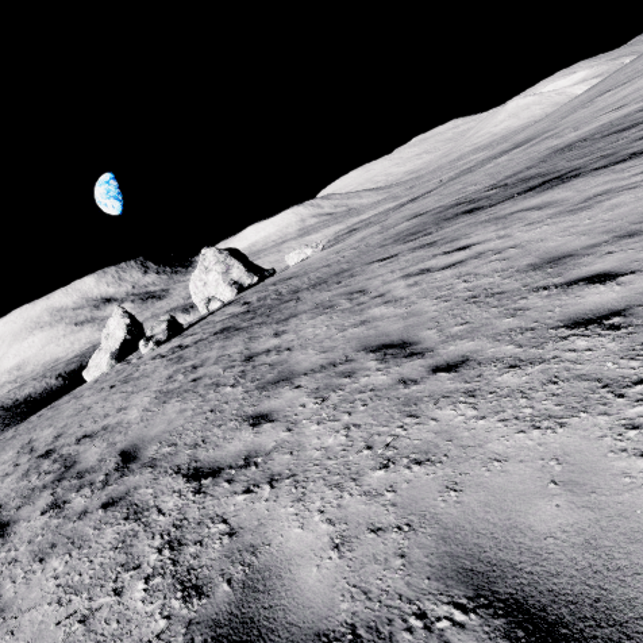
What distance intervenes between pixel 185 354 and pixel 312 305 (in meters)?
4.92

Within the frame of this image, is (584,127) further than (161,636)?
Yes

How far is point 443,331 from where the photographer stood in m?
5.51

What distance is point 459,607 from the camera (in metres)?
2.15

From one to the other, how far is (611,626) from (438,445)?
5.28 feet

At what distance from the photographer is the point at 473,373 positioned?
4206 mm

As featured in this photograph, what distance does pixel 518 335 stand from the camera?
4.56m

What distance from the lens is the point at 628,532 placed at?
2.21 metres

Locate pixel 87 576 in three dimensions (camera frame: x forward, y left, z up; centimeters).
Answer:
(359, 211, -230)

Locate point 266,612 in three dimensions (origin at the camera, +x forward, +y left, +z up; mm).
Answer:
(2533, 339, -1785)

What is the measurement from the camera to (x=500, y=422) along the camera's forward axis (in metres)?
3.38

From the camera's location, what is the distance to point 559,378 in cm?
360

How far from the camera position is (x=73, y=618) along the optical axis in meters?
3.14

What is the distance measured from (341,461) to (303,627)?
1.48 metres

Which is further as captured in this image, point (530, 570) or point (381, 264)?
point (381, 264)

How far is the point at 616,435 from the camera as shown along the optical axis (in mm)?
2825

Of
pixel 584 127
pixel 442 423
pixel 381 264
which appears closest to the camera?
pixel 442 423

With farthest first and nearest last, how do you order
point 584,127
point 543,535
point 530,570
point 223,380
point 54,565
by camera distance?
point 584,127, point 223,380, point 54,565, point 543,535, point 530,570

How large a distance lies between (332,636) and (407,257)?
9402 millimetres

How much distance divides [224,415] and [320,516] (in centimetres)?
313

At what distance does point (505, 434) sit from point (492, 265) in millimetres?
4465

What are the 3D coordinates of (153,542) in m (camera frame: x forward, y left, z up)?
(3.68, 1.53, -2.01)

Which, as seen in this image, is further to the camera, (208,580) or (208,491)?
(208,491)
